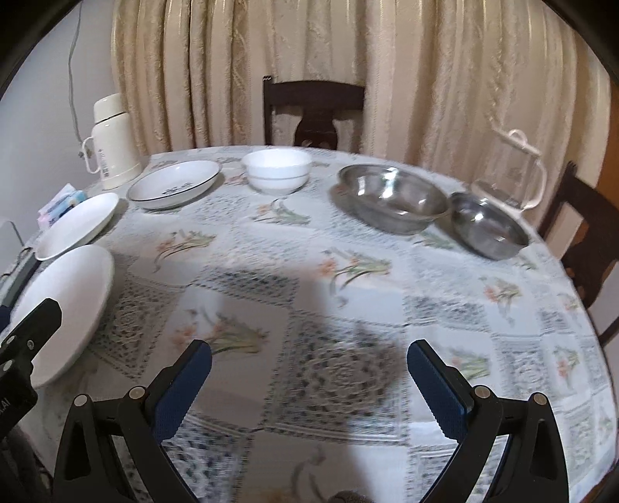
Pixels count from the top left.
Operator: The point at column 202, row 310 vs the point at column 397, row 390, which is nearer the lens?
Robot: The point at column 397, row 390.
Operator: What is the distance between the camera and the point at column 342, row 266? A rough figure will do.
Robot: About 247 millimetres.
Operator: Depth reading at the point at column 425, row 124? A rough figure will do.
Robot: About 598 millimetres.
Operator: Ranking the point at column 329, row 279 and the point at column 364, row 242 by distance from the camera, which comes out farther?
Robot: The point at column 364, row 242.
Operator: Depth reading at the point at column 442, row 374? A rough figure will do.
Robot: About 75 millimetres.
